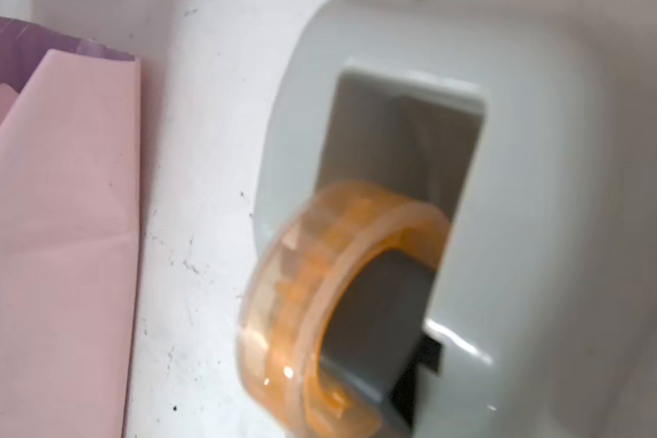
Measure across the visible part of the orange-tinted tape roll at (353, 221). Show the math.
Actual span ≈ 3.7 cm
Edge pixels: (287, 430), (376, 185)
Apparent span = √((376 − 287)² + (430 − 185)²) = 261 px
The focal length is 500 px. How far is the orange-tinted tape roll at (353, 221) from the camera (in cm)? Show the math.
Distance from the camera = focal length × actual span / apparent span = 500 × 3.7 / 261 = 7.1 cm
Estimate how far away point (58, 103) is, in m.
0.16
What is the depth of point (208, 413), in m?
0.19
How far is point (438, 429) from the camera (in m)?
0.07
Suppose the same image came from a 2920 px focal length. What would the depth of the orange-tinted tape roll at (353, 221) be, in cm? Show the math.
Distance from the camera = focal length × actual span / apparent span = 2920 × 3.7 / 261 = 41.4 cm
